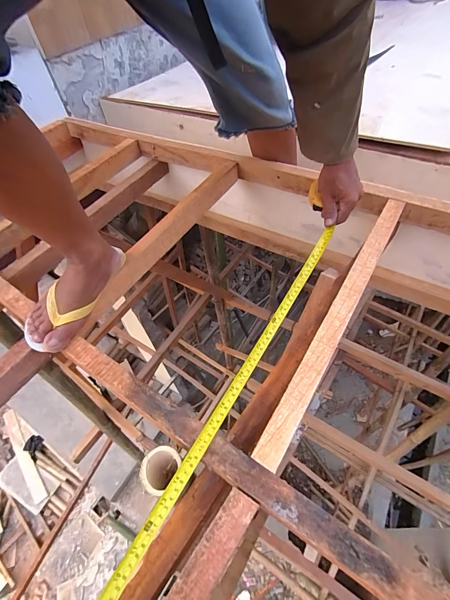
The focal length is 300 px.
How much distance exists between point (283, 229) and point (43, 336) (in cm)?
72.6

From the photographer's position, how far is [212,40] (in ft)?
1.566

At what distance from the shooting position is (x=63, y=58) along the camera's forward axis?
109.3 centimetres

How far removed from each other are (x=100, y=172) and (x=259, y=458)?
0.901m

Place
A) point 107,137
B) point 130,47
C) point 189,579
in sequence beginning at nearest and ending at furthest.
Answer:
1. point 189,579
2. point 107,137
3. point 130,47

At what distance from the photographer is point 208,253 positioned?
1.785m

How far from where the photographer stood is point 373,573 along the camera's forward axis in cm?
31.0

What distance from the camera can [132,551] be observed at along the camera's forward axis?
316 mm

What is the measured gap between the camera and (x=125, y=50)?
129.0 cm

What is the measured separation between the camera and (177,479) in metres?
0.351

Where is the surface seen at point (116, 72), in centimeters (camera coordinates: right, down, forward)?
(-46.5, -97.8, 127.8)

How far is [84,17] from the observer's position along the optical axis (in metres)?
1.090

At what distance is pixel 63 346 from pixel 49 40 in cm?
119.3

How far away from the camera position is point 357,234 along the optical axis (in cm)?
81.0

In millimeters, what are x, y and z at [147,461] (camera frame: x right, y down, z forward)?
(-107, 221, 407)

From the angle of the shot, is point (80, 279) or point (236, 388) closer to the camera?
point (236, 388)

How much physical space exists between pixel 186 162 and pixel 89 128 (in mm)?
459

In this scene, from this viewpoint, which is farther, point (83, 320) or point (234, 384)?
point (83, 320)

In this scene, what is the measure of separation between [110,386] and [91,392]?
1.072m

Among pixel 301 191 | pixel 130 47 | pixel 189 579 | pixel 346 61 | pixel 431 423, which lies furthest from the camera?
pixel 431 423

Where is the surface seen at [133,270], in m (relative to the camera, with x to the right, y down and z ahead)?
(-0.202, -0.065, 0.654)

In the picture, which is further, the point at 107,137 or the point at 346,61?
the point at 107,137

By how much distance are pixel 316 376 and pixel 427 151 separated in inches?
26.74
